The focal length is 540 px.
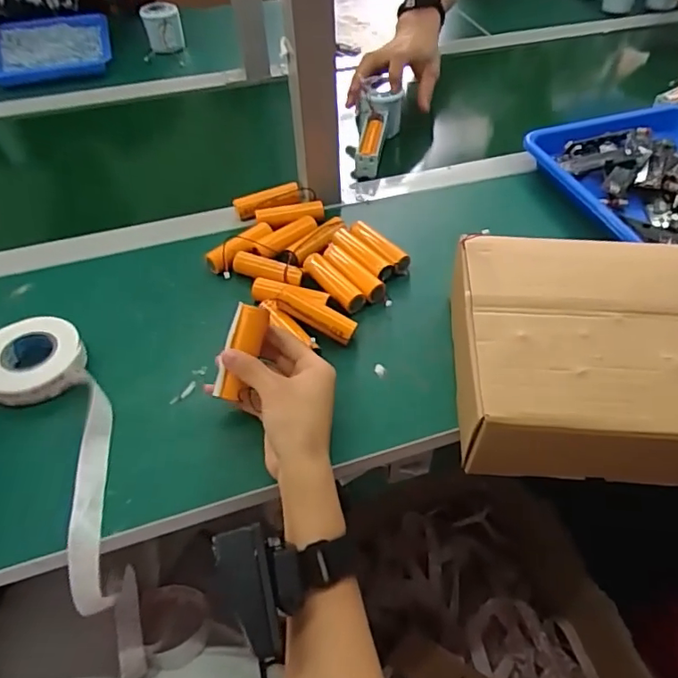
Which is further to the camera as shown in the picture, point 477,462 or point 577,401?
point 477,462

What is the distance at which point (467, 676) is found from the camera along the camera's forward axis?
0.678m

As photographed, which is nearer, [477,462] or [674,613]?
[477,462]

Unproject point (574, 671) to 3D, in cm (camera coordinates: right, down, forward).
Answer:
(32.8, 46.0, 74.8)

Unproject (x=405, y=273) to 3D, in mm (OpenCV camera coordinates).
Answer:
(66, -65, 530)

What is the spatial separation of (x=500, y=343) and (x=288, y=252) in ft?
0.780

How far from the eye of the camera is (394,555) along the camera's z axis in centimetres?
85.3

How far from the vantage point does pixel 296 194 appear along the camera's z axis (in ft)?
1.901

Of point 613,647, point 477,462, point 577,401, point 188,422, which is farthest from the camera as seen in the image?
point 613,647

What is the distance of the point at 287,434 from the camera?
367 mm

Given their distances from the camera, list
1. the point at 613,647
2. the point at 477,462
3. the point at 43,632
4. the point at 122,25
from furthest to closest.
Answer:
1. the point at 122,25
2. the point at 613,647
3. the point at 43,632
4. the point at 477,462

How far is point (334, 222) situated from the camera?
1.804ft

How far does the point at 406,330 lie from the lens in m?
0.494

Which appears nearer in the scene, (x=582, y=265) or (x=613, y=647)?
(x=582, y=265)

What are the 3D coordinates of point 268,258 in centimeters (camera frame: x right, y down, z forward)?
(-6.7, -7.8, 52.5)

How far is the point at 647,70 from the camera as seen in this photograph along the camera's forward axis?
3.400 ft

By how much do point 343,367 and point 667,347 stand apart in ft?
0.797

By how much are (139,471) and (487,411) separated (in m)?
0.259

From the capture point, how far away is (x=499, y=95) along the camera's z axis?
4.016 ft

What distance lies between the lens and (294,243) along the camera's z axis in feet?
1.733

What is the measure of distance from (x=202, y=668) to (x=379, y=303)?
35.6 centimetres

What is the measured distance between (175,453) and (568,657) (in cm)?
67.3

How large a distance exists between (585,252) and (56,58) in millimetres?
826
